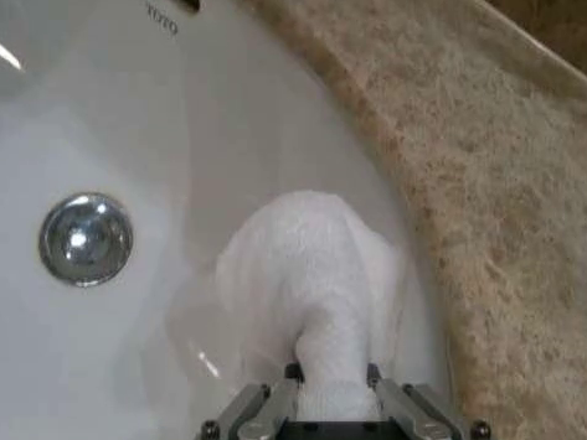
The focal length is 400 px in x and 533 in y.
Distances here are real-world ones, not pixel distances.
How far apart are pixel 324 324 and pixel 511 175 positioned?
0.388 ft

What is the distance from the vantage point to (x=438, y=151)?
7.79 inches

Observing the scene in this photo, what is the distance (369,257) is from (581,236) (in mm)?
111

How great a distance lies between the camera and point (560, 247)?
191 millimetres

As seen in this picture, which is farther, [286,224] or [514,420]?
[286,224]

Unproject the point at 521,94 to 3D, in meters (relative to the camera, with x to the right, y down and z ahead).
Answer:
(0.140, -0.058, 0.240)

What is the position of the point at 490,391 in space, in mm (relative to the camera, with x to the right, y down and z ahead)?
(74, 48, 145)

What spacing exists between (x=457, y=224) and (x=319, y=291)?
0.219ft

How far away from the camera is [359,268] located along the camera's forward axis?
7.46 inches

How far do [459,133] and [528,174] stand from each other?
41 millimetres

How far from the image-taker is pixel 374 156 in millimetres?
197

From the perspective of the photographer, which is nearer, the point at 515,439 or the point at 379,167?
the point at 515,439

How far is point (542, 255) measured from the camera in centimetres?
18.4

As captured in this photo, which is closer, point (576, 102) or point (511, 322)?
point (511, 322)

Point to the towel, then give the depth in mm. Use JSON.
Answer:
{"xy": [313, 279], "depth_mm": 182}

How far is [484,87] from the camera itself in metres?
0.23

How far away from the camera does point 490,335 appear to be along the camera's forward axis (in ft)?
0.51

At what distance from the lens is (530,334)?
6.37 inches

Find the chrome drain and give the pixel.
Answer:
(87, 239)
